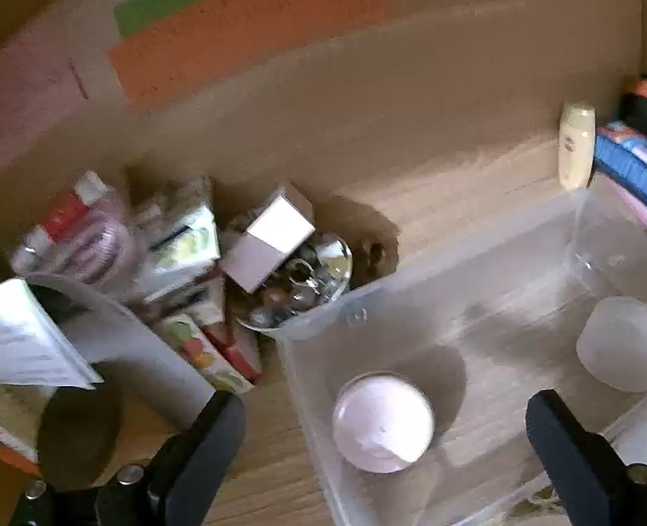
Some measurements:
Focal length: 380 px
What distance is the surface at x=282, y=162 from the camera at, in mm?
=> 316mm
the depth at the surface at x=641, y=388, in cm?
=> 17.5cm
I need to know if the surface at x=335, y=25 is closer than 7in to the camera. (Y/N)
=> N
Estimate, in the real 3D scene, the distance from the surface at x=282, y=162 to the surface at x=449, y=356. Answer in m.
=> 0.207m
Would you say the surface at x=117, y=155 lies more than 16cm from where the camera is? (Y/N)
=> Y
